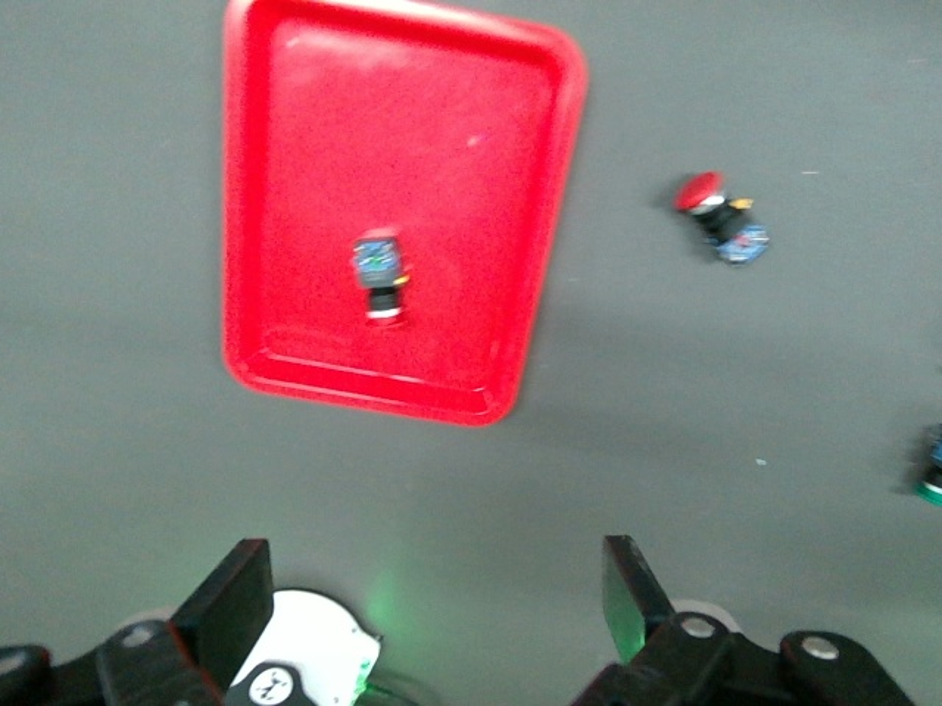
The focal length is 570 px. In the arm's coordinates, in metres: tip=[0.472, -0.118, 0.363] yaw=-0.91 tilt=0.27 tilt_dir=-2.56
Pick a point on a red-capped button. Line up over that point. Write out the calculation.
Red-capped button: pixel (704, 184)
Where the gripper would land: (471, 285)
Error right in the picture: about 0.189 m
Error up in the picture: about 0.085 m
Picture right, in the arm's axes = (cos(yaw), sin(yaw)) = (cos(-0.91), sin(-0.91)) = (0.614, -0.790)
Picture up, in the arm's axes = (-sin(yaw), cos(yaw)) = (0.790, 0.614)
Move = error right * picture right + error up * picture up = 0.189 * (0.614, -0.790) + 0.085 * (0.790, 0.614) = (0.183, -0.097) m
New position = tip + move = (0.472, -0.118) + (0.183, -0.097) = (0.655, -0.215) m
Distance to move = sqrt(0.183^2 + (-0.097)^2) = 0.207 m
Lined up before moving (within 0.02 m)? 0.207 >= 0.02, so no
